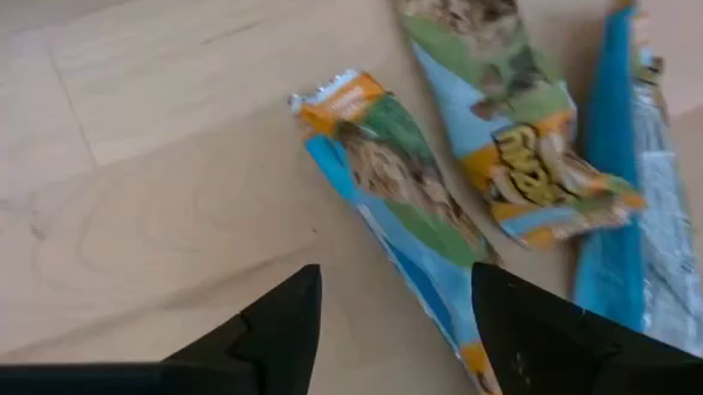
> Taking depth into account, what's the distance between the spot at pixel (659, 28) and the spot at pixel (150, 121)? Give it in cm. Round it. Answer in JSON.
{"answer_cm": 19}
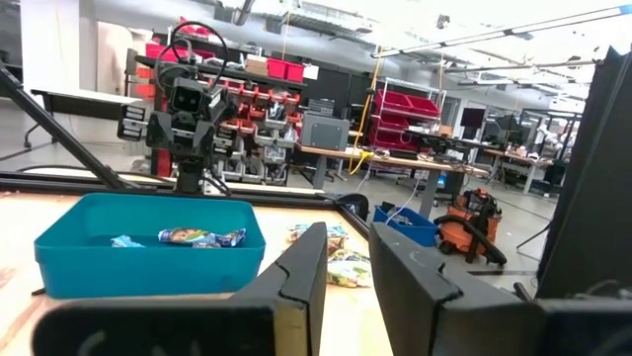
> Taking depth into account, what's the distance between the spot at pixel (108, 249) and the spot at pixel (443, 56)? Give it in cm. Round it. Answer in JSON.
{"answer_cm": 574}
